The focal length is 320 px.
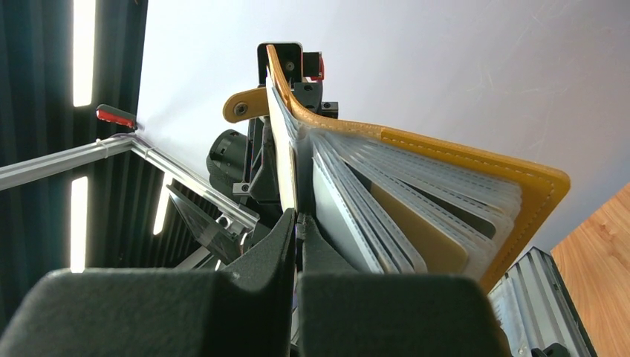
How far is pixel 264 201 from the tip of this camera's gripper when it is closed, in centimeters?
9.6

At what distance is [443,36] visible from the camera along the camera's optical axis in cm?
51.2

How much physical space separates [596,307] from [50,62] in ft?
7.613

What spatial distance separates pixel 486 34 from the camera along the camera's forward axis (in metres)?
0.489

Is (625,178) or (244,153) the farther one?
(625,178)

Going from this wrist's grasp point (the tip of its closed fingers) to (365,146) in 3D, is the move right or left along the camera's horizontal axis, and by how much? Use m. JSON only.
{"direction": "right", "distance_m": 0.026}

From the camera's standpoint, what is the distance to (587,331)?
382 millimetres

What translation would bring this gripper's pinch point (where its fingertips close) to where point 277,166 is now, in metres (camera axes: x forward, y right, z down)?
(0.052, -0.016, -0.025)

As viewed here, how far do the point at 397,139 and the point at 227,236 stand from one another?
0.582m

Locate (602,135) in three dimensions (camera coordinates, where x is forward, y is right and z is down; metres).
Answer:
(0.477, 0.437, -0.061)

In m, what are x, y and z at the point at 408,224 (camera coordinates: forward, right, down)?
(0.119, 0.036, 0.018)

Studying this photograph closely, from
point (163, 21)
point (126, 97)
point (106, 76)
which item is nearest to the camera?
point (163, 21)

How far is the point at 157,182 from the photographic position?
3200mm

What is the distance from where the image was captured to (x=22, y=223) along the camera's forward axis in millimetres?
2143

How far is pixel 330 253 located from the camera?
0.305 feet

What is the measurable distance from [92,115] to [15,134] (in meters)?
0.424

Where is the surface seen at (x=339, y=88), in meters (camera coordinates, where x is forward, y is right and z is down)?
(0.609, 0.053, -0.167)

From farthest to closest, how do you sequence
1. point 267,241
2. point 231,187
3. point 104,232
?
point 104,232, point 231,187, point 267,241

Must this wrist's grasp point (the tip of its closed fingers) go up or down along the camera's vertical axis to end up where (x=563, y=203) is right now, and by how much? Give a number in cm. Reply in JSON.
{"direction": "down", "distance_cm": 2.6}

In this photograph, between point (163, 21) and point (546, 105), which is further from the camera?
point (163, 21)

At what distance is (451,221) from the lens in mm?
115

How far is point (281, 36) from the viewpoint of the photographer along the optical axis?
2.014ft

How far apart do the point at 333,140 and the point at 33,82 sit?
7.231ft

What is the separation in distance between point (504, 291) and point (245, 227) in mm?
565

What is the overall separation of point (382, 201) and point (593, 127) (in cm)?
54.2

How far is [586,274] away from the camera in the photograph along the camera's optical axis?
430mm
